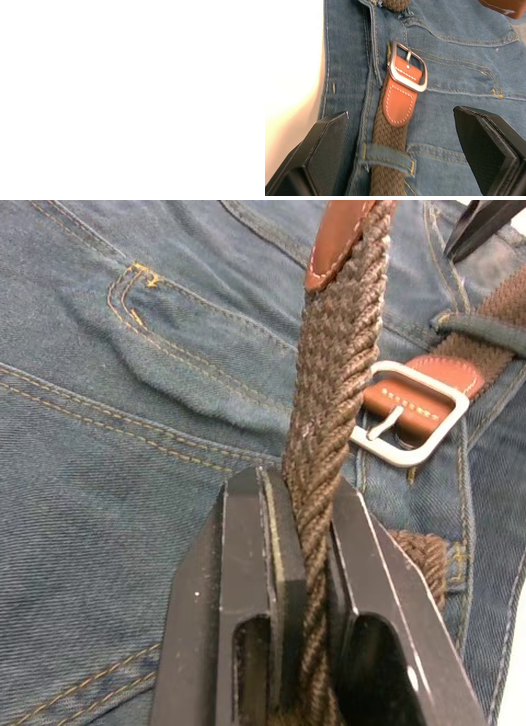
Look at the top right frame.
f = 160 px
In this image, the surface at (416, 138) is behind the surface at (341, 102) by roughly 2.0 cm.
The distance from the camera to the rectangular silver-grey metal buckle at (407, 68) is 14.7 cm.
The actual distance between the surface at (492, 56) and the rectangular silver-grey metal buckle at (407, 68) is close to 16.0 cm.
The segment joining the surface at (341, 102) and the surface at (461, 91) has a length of 13.5 cm.
